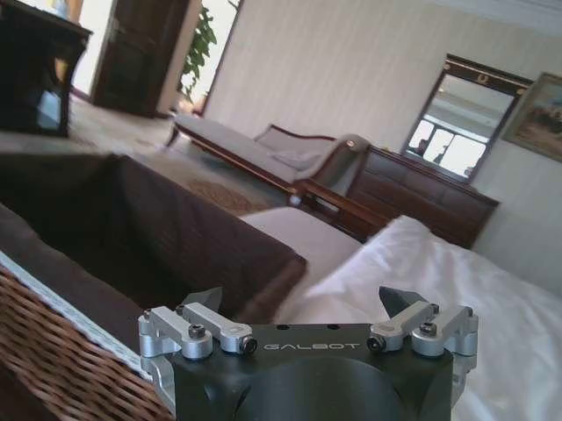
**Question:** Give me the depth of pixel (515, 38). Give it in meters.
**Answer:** around 2.95 metres

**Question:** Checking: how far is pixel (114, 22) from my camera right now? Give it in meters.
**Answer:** around 3.56 metres

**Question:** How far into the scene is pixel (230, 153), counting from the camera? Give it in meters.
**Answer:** around 3.36 metres

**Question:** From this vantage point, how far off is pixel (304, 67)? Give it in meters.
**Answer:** around 3.67 metres

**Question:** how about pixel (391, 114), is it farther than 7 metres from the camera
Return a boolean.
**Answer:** false

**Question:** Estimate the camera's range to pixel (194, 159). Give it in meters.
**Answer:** around 3.55 metres

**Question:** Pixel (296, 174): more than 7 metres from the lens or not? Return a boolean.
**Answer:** false

